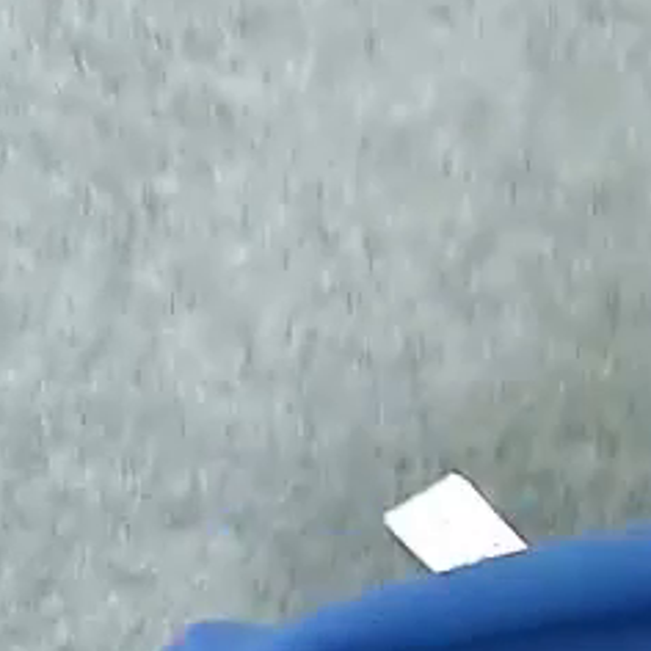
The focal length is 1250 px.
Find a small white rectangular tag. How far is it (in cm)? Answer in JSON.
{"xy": [448, 525], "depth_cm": 28.1}
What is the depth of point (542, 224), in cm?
29.9
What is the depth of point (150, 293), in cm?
29.0
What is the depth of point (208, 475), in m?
0.281
